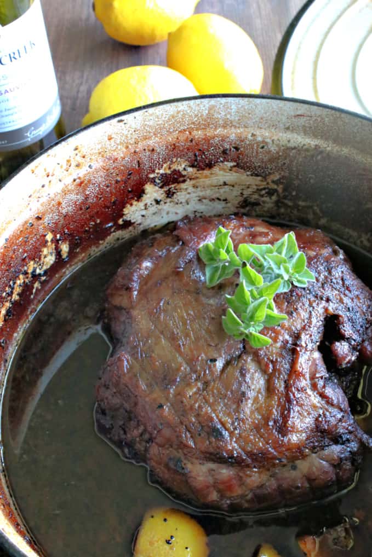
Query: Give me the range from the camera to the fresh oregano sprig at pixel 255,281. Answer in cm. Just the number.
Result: 58.1
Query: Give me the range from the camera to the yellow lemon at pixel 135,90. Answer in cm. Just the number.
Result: 70.4
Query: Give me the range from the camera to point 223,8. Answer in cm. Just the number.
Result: 88.3
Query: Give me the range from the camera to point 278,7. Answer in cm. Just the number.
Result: 88.7
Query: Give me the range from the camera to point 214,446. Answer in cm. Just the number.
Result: 58.2
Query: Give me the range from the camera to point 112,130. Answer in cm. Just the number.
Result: 65.3
